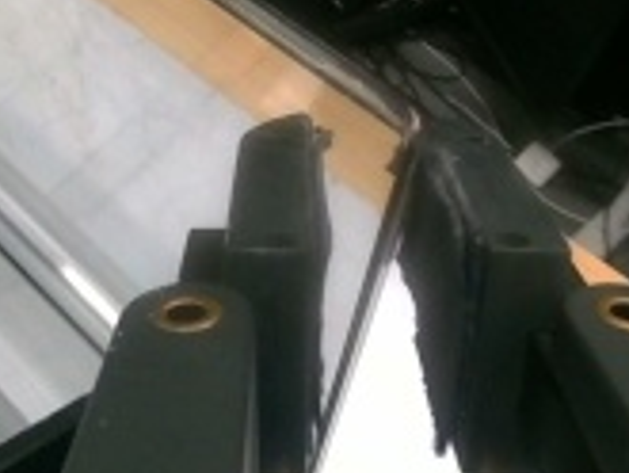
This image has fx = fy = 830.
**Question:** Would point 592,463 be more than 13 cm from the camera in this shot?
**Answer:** no

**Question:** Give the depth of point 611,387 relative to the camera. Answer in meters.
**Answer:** About 0.063 m from the camera.

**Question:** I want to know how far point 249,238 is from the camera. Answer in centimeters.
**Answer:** Roughly 7.8 cm.

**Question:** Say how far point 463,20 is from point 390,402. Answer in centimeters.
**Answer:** roughly 184.7 cm

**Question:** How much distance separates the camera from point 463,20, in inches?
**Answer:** Looks like 78.7 in.

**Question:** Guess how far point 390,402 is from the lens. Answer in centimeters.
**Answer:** Looks like 27.9 cm.

